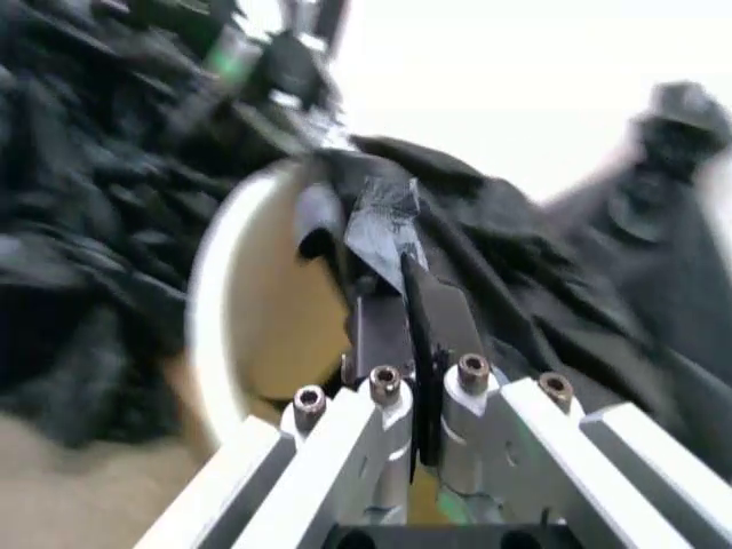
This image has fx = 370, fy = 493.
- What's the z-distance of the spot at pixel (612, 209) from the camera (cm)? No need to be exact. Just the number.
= 40
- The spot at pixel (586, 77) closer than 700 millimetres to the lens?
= yes
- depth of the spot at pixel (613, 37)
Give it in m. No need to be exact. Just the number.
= 0.44
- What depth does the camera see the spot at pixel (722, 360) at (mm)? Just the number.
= 341
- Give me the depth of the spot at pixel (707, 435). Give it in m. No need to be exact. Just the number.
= 0.34
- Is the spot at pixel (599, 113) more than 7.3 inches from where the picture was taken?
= yes
